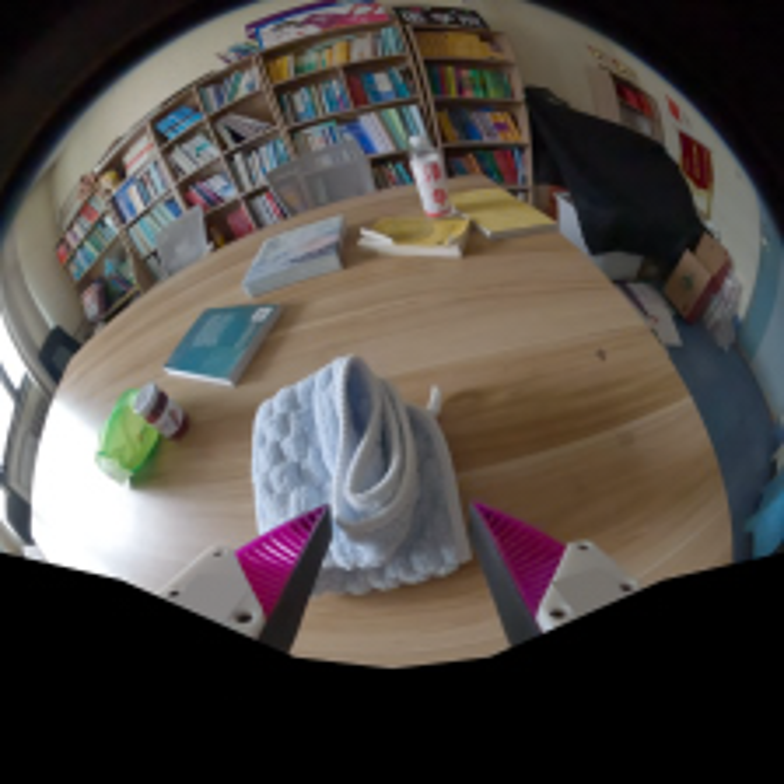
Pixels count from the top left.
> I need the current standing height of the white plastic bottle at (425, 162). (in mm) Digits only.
205
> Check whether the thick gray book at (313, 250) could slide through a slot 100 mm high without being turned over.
yes
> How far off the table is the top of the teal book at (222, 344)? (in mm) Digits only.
22
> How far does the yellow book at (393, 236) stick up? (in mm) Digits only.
40
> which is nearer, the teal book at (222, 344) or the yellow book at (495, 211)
teal book
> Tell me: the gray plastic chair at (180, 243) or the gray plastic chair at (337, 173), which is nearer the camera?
gray plastic chair at (337, 173)
